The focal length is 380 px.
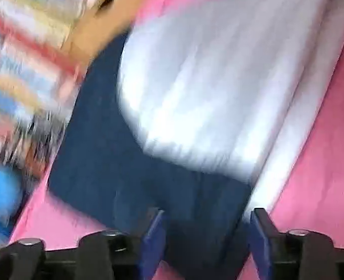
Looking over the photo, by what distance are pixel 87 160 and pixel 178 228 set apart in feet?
0.468

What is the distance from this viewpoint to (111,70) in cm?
36.5

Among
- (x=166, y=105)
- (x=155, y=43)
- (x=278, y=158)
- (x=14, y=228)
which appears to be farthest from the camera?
(x=14, y=228)

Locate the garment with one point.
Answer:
[210,81]

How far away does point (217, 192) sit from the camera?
211 mm

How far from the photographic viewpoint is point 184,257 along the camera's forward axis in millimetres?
210

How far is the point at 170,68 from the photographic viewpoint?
1.020 ft

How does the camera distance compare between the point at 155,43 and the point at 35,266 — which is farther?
the point at 155,43

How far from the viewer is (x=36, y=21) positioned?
0.659m

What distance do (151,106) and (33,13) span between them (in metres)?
0.481

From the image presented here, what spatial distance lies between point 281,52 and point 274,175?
0.079m

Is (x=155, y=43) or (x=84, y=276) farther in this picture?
(x=155, y=43)

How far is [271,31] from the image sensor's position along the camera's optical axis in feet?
0.806

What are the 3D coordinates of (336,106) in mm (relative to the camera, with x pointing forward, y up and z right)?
(200, 19, 93)

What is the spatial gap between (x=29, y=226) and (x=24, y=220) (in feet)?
0.087

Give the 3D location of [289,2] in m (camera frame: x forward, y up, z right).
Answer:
(0.247, 0.098, 0.083)

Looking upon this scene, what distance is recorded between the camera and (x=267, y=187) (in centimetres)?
19.9

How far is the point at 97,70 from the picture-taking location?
39.0cm
